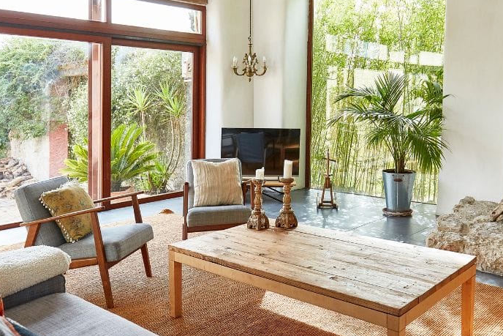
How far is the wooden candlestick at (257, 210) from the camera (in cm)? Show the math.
Opposite edges: (262, 179), (257, 230)
True span ≈ 31.7 cm
Span in pixels = √((262 - 257)² + (230 - 179)²) = 51 px
Focal length ≈ 520 px
Depth = focal length · true span / span in pixels = 520 · 31.7 / 51 = 323.2 cm
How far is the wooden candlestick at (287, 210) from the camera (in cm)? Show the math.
Opposite edges: (286, 177), (286, 230)
True span ≈ 33.0 cm
Span in pixels = 230 - 177 = 53 px
Depth = focal length · true span / span in pixels = 520 · 33.0 / 53 = 323.8 cm
